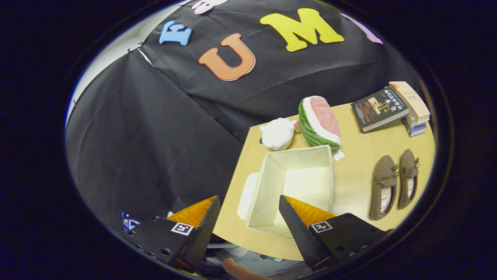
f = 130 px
> Of the two, the black cloth wall at pixel x=155, y=128 and the storage box at pixel x=295, y=187, which one is farther back? Format: JSON
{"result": "black cloth wall"}
> Of the two, the spot at x=207, y=97 and the spot at x=214, y=124, which one is farther back? Format: JSON
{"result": "spot at x=214, y=124"}
> Of the two, the spot at x=323, y=107 and the spot at x=249, y=132, which one is farther back? Format: JSON
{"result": "spot at x=249, y=132"}
> Of the two, the spot at x=157, y=182 and the spot at x=226, y=223, which one is farther back? Format: JSON
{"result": "spot at x=157, y=182"}
> depth of the spot at x=224, y=88
Answer in inches. Format: JSON
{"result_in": 28.2}
> Measure the black cloth wall at pixel x=155, y=128 to the storage box at pixel x=295, y=187, straight line. Answer in inches. Format: JSON
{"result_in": 36.0}
